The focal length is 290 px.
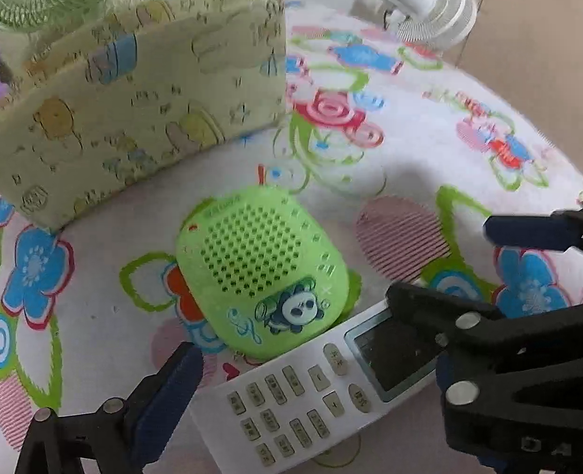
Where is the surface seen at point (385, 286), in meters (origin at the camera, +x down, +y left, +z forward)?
(0.026, -0.049, 0.145)

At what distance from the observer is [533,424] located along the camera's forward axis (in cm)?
3.2

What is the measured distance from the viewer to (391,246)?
0.16m

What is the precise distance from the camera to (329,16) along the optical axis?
363mm

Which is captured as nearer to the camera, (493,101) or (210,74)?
(210,74)

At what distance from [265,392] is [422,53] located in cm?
41.8

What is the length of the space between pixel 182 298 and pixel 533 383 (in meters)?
0.15

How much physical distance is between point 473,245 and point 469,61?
1260 millimetres

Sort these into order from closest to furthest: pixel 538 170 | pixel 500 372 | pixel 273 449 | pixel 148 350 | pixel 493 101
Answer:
pixel 500 372
pixel 273 449
pixel 148 350
pixel 538 170
pixel 493 101

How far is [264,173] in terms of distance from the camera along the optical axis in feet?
0.59

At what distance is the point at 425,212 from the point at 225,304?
0.430 feet

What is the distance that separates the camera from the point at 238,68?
146mm

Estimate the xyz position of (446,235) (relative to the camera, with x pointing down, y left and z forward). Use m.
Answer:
(-0.002, -0.095, 0.161)

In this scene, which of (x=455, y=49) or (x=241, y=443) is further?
(x=455, y=49)

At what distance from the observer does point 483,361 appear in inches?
2.25

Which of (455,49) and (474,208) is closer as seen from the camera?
(474,208)

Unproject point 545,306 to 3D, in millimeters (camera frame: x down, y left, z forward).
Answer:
(43, -169, 134)

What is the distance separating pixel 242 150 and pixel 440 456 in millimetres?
220

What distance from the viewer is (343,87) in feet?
0.78

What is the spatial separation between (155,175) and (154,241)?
53 millimetres

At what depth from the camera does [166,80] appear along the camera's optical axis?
0.423ft

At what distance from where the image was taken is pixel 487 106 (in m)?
0.25

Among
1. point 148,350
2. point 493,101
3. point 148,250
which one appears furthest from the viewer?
point 493,101
